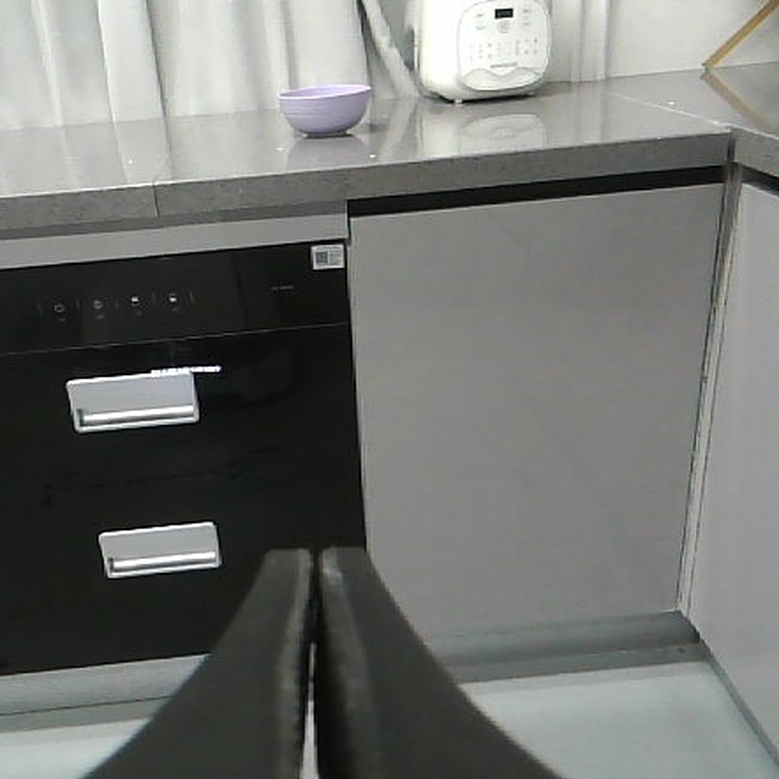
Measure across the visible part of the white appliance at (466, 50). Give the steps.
Physical size ~ 22.7 cm
Endpoints: (416, 50), (550, 50)
Apparent size = 550 - 416 = 134 px
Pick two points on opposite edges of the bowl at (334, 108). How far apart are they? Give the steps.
Physical size ~ 11.5 cm
Endpoints: (284, 115), (367, 105)
Apparent size = sqrt((367 - 284)**2 + (115 - 105)**2) = 84 px
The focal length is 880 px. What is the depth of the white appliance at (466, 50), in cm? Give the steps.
Depth = focal length * physical size / apparent size = 880 * 22.7 / 134 = 149.1 cm
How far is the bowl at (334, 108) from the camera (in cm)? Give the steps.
Depth = focal length * physical size / apparent size = 880 * 11.5 / 84 = 120.5 cm
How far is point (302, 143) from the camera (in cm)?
122.6
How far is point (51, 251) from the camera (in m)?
1.08
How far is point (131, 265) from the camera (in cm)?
109.2
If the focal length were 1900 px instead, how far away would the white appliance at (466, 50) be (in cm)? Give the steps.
Depth = focal length * physical size / apparent size = 1900 * 22.7 / 134 = 321.9 cm
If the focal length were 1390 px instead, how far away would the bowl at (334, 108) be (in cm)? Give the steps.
Depth = focal length * physical size / apparent size = 1390 * 11.5 / 84 = 190.3 cm
